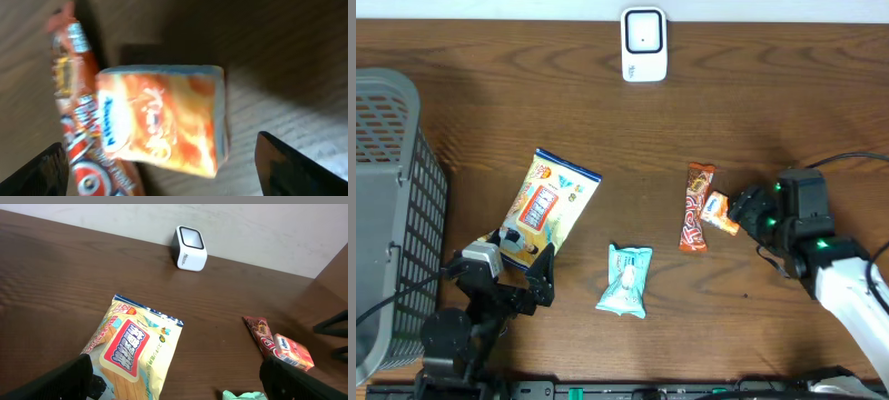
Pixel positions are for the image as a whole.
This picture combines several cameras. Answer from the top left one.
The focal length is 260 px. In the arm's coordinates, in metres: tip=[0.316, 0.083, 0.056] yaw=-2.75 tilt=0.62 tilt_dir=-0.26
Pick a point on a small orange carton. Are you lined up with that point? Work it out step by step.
Small orange carton: at (164, 115)
Spot straight below the gripper: (191, 133)
Error right in the picture ≈ -0.014 m
Error up in the picture ≈ 0.007 m
Picture right, in the arm's axes = (cos(yaw), sin(yaw)) = (cos(-2.75), sin(-2.75)) = (-0.924, -0.382)
Picture up, in the arm's axes = (-sin(yaw), cos(yaw)) = (0.382, -0.924)
Move = error right × picture right + error up × picture up = -0.014 × (-0.924, -0.382) + 0.007 × (0.382, -0.924) = (0.016, -0.001) m
New position = tip + move = (0.316, 0.083) + (0.016, -0.001) = (0.332, 0.082) m
Length of the move = √(0.016² + (-0.001)²) = 0.016 m
Lined up (within 0.02 m)? 0.016 < 0.02, so yes
